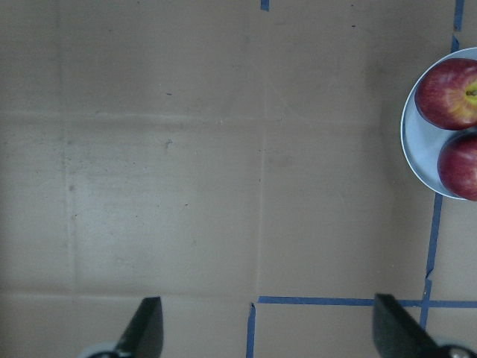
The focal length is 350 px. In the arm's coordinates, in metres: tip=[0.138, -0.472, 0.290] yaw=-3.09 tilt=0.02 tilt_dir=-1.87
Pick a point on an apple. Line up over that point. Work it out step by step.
Apple: pixel (446, 92)
Where the gripper would land: (249, 206)
Gap right in the image ≈ 0.204 m
Gap up in the image ≈ 0.128 m
Image right, in the arm's axes = (cos(yaw), sin(yaw)) = (cos(-3.09), sin(-3.09)) = (-0.999, -0.052)
Image up, in the arm's axes = (-sin(yaw), cos(yaw)) = (0.052, -0.999)
Move = gap right × image right + gap up × image up = 0.204 × (-0.999, -0.052) + 0.128 × (0.052, -0.999) = (-0.197, -0.138) m
Goal = tip + move = (0.138, -0.472) + (-0.197, -0.138) = (-0.059, -0.610) m
Distance to move = √((-0.197)² + (-0.138)²) = 0.241 m
Lined up to begin with (within 0.02 m)? 0.241 ≥ 0.02, so no
